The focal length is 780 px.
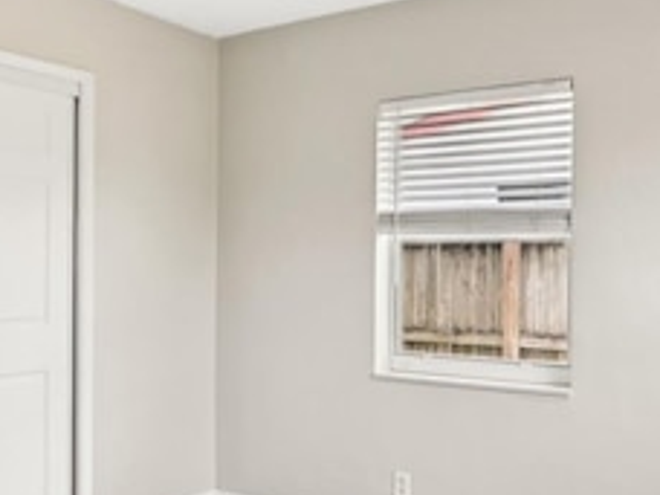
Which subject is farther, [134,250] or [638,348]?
[134,250]

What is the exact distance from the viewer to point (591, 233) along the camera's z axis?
308cm

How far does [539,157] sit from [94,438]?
2.40m

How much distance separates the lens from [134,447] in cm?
388

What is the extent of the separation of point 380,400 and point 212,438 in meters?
1.10

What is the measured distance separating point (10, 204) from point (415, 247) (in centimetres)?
180

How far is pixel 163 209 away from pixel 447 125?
1500 mm

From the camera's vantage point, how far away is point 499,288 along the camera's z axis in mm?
3485

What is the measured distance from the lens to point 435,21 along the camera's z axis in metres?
3.56

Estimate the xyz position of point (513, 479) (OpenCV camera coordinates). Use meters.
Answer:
(0.80, 1.00, 3.27)

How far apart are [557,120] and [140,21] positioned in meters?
2.08

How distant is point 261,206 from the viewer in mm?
4158

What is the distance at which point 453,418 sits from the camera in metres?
3.46

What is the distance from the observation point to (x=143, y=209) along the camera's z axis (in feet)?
12.9

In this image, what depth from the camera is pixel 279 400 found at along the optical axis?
160 inches

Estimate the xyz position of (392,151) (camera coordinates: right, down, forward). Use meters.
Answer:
(0.32, -0.46, 3.76)

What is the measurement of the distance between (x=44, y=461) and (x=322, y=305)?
144 centimetres

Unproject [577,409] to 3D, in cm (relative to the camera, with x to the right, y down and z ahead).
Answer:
(102, 67, 310)

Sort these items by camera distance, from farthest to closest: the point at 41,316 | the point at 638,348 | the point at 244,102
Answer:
the point at 244,102 > the point at 41,316 > the point at 638,348

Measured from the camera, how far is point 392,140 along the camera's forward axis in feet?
12.3

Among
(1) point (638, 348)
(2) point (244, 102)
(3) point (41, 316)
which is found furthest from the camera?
(2) point (244, 102)

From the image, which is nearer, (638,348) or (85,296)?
(638,348)
